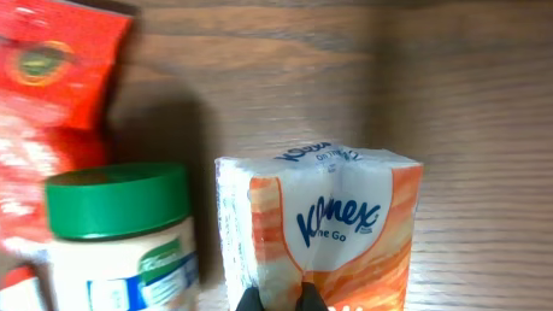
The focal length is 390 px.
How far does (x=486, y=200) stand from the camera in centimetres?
17.8

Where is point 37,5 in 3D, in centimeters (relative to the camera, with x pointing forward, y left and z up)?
(20.2, 12.3, 7.7)

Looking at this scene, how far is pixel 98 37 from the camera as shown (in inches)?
7.75

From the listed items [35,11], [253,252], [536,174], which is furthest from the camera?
[35,11]

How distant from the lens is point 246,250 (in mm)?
90

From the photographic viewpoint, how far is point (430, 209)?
0.607 feet

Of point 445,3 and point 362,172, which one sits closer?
point 362,172

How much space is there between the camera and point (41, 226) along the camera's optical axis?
20.5 centimetres

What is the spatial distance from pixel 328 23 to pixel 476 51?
0.066 meters

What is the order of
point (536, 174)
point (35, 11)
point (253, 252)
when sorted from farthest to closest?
1. point (35, 11)
2. point (536, 174)
3. point (253, 252)

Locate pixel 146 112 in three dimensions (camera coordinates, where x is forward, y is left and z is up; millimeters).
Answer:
(218, 72, 24)

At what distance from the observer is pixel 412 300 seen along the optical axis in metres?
0.193

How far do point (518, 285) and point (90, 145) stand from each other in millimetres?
226

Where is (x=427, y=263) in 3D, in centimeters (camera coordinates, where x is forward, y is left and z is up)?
(18.9, -7.4, -5.3)

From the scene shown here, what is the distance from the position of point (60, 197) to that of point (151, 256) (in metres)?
0.046

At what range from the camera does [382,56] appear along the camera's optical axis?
0.182 m

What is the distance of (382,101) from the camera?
0.605ft

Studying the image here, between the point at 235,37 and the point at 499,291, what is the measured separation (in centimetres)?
17.7

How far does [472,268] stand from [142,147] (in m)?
0.183

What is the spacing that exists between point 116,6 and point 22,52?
0.053 metres

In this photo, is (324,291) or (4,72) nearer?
(324,291)

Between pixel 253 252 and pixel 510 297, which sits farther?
pixel 510 297

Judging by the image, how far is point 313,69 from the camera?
0.626ft
